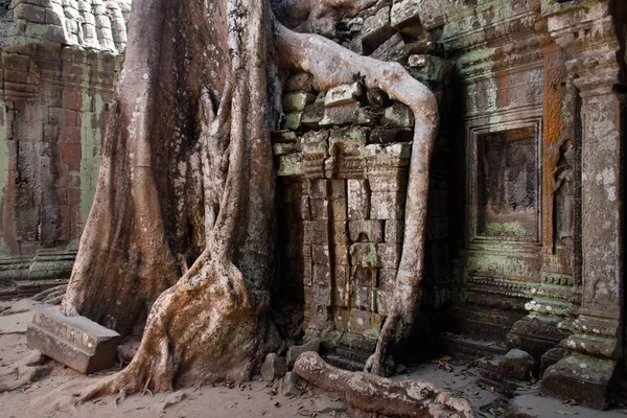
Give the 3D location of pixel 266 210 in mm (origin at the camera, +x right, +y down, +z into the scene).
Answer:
(-480, 16, 5777)

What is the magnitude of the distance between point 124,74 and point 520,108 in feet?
13.9

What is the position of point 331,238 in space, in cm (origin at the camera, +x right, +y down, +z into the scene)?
(17, 28, 535)

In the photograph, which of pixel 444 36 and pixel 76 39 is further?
pixel 76 39

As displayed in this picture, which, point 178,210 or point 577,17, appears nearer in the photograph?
point 577,17

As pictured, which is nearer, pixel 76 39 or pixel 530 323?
pixel 530 323

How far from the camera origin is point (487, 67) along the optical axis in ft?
16.7

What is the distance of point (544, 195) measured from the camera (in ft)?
14.9

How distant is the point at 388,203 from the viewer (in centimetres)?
489

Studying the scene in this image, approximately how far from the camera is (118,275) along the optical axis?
618 cm

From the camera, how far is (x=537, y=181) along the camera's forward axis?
185 inches

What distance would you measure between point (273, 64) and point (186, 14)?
1488mm

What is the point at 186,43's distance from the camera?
6.72m

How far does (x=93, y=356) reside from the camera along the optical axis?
5.24 metres

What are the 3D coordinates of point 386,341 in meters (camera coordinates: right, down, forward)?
(0.59, 1.08, 4.57)

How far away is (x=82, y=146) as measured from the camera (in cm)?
942

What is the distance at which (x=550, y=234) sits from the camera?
448cm

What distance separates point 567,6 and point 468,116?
153 cm

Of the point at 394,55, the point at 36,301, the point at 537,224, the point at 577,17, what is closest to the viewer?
the point at 577,17

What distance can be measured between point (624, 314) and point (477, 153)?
1.97 metres

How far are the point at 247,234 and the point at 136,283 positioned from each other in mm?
1554

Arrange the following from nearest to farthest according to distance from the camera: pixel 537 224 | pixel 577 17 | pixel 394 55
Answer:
pixel 577 17 → pixel 537 224 → pixel 394 55

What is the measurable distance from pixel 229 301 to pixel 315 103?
2228mm
